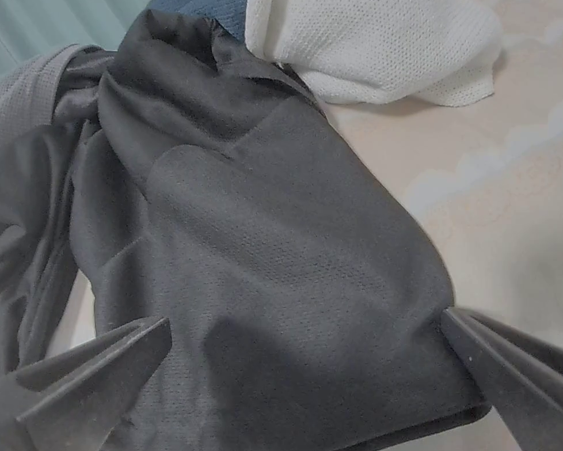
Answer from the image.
The surface at <476, 158> has a depth from the camera of 0.115 m.
Ranking the surface at <260, 142> and the surface at <113, 74> by depth, the farther comes out as the surface at <113, 74>.
Measured point to point, the surface at <102, 239> and the surface at <476, 158> are 0.180 m apart.
Measured from the camera, the farther of the surface at <102, 239> and the surface at <549, 194> is the surface at <102, 239>.
Straight-line distance, the surface at <113, 74> to the surface at <260, 142>: 0.113 m.
Looking through the camera, the surface at <197, 259> is about 0.125 m away.
In camera coordinates, the surface at <456, 4> has a depth of 0.108 m.
